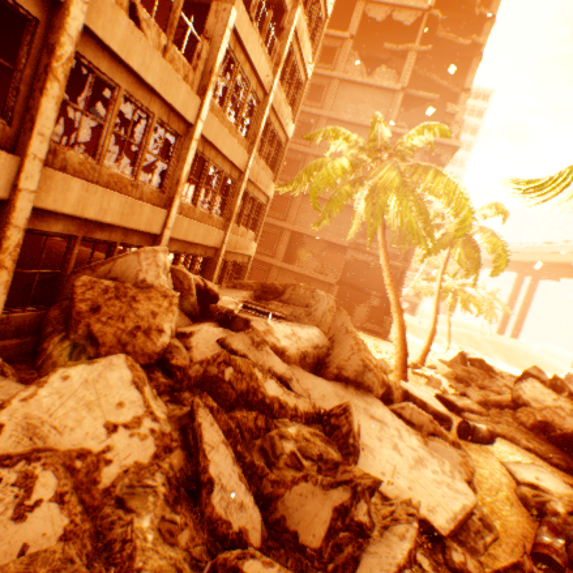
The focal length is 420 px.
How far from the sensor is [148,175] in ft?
71.1

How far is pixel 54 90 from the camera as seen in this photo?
6.00m

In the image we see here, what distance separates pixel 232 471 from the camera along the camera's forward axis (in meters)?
4.50

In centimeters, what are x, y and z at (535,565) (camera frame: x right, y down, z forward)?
(449, 506, 816)

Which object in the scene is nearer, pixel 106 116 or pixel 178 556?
pixel 178 556

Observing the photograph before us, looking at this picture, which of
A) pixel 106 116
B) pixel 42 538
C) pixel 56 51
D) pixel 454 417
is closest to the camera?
pixel 42 538

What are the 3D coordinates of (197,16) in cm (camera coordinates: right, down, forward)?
(-254, -766, 1144)

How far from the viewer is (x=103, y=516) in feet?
12.4

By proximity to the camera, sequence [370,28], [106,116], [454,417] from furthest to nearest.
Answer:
1. [370,28]
2. [454,417]
3. [106,116]

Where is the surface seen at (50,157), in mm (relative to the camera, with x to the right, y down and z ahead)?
(-3948, -2160, 6592)

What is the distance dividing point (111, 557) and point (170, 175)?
29.5 ft

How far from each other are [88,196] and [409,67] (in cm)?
3153

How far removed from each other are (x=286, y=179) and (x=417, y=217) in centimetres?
2029

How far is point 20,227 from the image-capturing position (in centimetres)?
622

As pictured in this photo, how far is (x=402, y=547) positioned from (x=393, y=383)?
24.2ft

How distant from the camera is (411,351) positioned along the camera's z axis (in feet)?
105

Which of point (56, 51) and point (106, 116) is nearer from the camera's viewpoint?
point (56, 51)

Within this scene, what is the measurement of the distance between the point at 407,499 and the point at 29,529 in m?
5.17

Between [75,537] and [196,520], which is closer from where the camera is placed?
[75,537]

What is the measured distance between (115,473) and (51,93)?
17.9 ft

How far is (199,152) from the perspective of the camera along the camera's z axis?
1187cm

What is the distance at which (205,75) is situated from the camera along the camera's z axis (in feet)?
34.8

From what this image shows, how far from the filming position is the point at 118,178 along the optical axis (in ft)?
28.0
